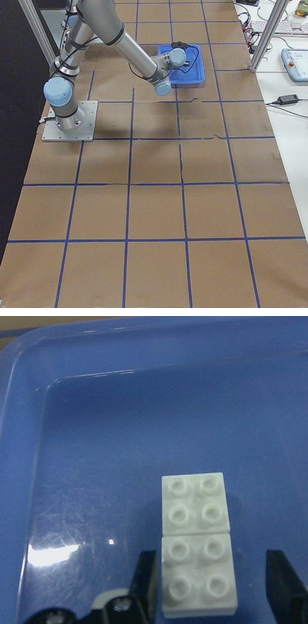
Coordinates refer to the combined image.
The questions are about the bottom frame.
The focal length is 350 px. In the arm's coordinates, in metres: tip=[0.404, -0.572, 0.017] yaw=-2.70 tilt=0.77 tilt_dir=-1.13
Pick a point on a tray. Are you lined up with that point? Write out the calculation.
Tray: pixel (96, 454)
Where the gripper would land if it went straight down: (211, 569)
Offset right in the picture ≈ -0.067 m
Offset up in the picture ≈ 0.076 m
Picture right, in the arm's axes = (cos(yaw), sin(yaw)) = (cos(-2.70), sin(-2.70)) = (-0.904, -0.427)
Picture up, in the arm's axes = (-sin(yaw), cos(yaw)) = (0.427, -0.904)
Move = offset right × picture right + offset up × picture up = -0.067 × (-0.904, -0.427) + 0.076 × (0.427, -0.904) = (0.093, -0.040) m
Target = tip + move = (0.404, -0.572) + (0.093, -0.040) = (0.497, -0.612) m
Distance to move = √(0.093² + (-0.040)²) = 0.101 m
Lined up (within 0.02 m)? 0.101 ≥ 0.02, so no
